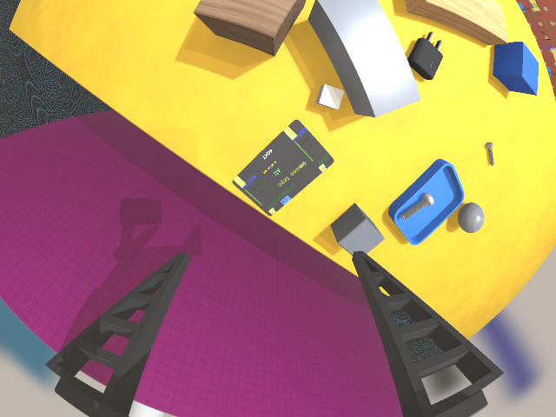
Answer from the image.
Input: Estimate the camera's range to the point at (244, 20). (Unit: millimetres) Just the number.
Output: 96
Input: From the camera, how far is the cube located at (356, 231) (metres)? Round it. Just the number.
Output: 0.19
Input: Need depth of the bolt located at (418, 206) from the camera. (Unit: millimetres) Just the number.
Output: 203
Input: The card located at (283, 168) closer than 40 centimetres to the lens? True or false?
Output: true
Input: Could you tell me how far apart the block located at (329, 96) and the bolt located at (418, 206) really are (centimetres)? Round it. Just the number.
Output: 15
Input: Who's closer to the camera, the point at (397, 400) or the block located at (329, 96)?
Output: block located at (329, 96)
